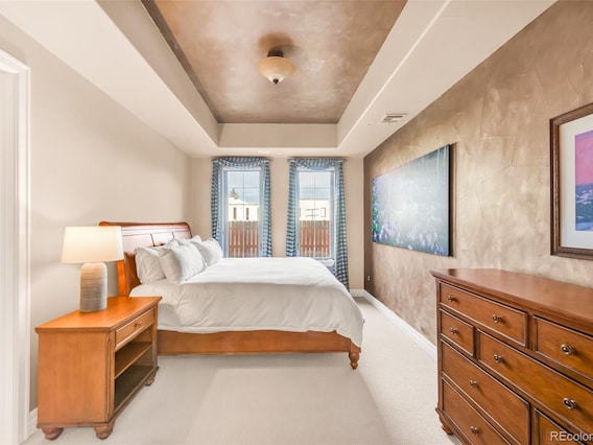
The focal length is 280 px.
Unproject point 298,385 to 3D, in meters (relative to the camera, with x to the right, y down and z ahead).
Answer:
(0.01, 1.37, 2.34)

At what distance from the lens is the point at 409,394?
7.47ft

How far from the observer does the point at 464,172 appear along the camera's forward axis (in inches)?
98.2

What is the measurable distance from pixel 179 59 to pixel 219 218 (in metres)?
2.86

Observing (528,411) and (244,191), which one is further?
(244,191)

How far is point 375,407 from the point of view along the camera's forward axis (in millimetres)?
2092

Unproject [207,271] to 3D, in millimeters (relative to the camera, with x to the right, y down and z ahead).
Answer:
(-1071, 579, 3279)

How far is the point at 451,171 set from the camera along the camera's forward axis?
2.64 metres

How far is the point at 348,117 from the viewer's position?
3.94 metres

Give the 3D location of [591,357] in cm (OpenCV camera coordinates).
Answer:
(102, 47, 102)

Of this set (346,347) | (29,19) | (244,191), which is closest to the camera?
(29,19)

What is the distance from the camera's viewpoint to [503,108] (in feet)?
6.72

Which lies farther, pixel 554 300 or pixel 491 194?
pixel 491 194

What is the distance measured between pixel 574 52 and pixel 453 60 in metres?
0.73

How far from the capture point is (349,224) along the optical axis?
5.33 metres

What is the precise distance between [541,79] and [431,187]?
1277 millimetres

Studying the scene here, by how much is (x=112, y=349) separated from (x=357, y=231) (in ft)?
14.2

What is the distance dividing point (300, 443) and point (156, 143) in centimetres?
363

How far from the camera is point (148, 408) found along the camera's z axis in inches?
79.2

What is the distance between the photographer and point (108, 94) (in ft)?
8.42

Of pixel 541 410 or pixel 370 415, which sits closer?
pixel 541 410

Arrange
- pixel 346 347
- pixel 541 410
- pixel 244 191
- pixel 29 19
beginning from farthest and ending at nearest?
pixel 244 191 > pixel 346 347 > pixel 29 19 > pixel 541 410

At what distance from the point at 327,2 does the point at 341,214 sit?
3574 mm
